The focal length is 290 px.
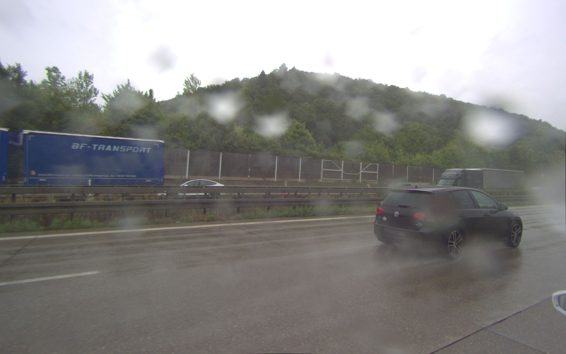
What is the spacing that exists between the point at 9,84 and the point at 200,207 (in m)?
30.8

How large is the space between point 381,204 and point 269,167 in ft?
116

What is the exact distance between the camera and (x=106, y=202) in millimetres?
8925

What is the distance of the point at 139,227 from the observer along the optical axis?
836 centimetres

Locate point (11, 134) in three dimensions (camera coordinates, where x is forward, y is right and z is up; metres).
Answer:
(17.09, -16.10, 2.56)

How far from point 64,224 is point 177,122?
28.4 m

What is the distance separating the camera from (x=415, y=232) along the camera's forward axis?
511 cm

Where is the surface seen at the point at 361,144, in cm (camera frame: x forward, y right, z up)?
(5212, 1370, 598)

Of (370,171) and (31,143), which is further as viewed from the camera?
(370,171)

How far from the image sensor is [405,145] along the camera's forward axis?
214 feet

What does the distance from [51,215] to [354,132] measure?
4888cm

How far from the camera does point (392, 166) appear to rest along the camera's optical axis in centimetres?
5281

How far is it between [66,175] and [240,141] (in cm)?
2166

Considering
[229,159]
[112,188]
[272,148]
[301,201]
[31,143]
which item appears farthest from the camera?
[272,148]

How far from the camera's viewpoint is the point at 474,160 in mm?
66870

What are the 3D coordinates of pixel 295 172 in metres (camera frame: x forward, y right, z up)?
(42.31, 1.47, 0.92)

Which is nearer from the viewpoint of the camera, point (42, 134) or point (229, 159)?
point (42, 134)

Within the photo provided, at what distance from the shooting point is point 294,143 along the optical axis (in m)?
44.3

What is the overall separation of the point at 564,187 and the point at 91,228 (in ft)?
160

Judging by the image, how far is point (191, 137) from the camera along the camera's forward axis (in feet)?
119

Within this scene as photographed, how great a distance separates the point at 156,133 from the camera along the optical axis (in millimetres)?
34096

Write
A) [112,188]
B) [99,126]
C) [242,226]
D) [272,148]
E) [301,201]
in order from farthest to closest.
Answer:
[272,148]
[99,126]
[301,201]
[242,226]
[112,188]

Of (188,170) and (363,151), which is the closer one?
(188,170)
